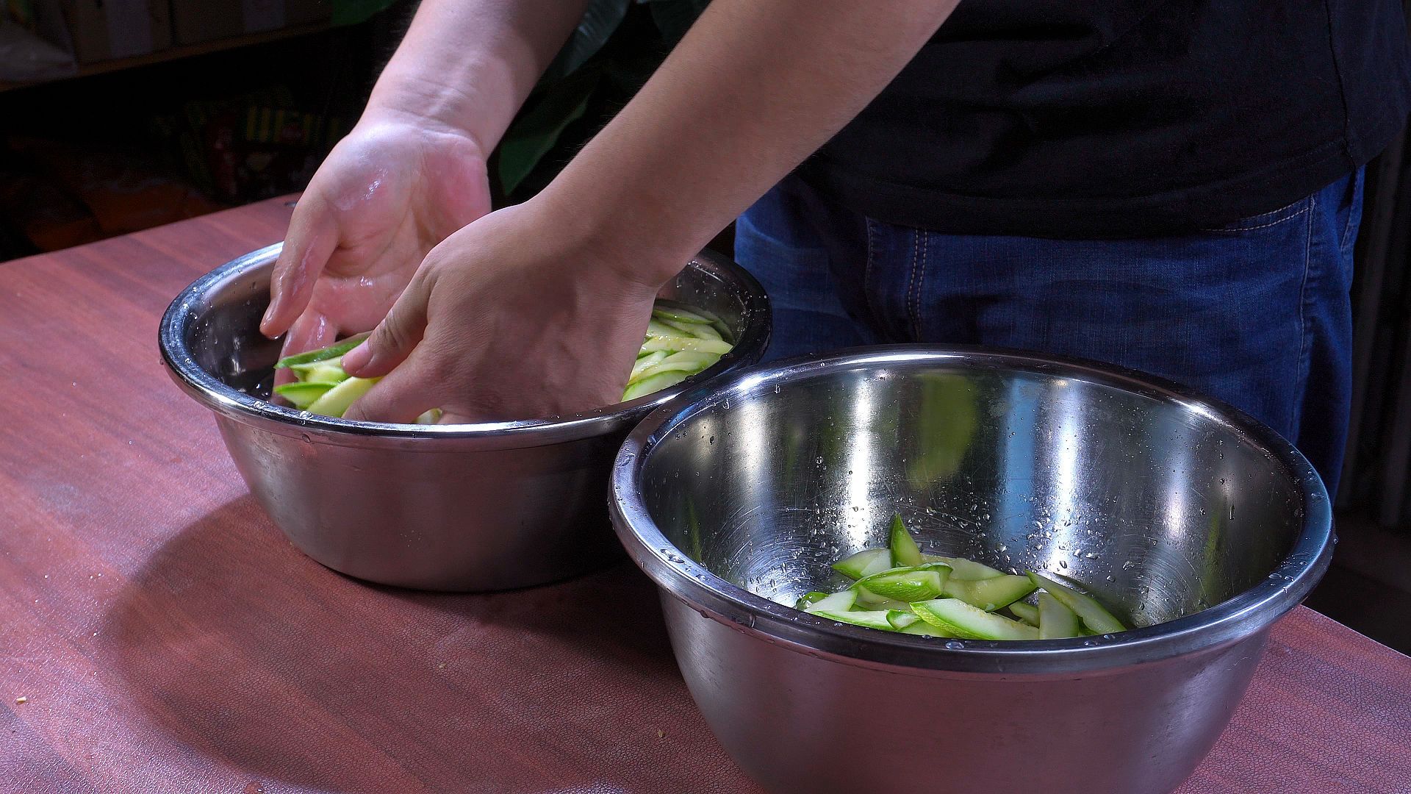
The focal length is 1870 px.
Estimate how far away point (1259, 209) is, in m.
0.975
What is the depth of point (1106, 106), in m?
0.961
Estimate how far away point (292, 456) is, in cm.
90.8
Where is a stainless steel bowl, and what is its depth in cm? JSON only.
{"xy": [422, 467], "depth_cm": 88.6}
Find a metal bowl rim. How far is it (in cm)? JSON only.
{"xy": [971, 650], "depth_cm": 70.9}
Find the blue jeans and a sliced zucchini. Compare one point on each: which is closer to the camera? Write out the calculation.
Blue jeans: at (1091, 298), depth ≈ 100.6 cm
Sliced zucchini: at (971, 620), depth ≈ 84.8 cm
Compare the depths: 84.8 < 100.6
Answer: sliced zucchini
